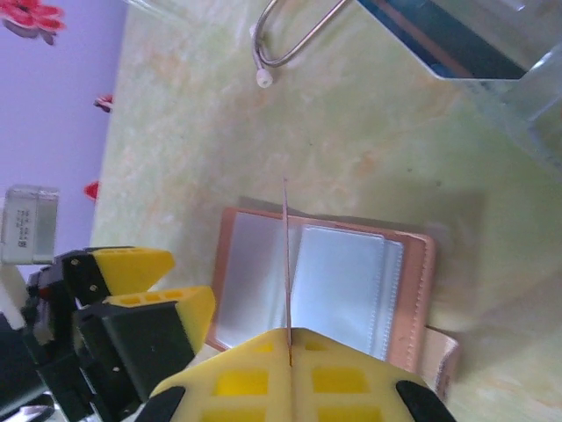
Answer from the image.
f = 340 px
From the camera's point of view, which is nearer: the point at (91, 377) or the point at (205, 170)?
Looking at the point at (91, 377) and the point at (205, 170), the camera sits closer to the point at (91, 377).
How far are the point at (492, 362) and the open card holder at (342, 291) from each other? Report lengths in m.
The point at (492, 362) and the open card holder at (342, 291) sit about 0.073 meters from each other.
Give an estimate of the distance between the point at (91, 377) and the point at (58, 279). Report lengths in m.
The vector from the point at (91, 377) to the point at (58, 279) has a length of 0.082 meters.
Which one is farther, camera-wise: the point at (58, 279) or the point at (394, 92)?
Comparing the point at (394, 92) and the point at (58, 279), the more distant object is the point at (58, 279).
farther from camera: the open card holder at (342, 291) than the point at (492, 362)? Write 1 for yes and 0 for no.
1
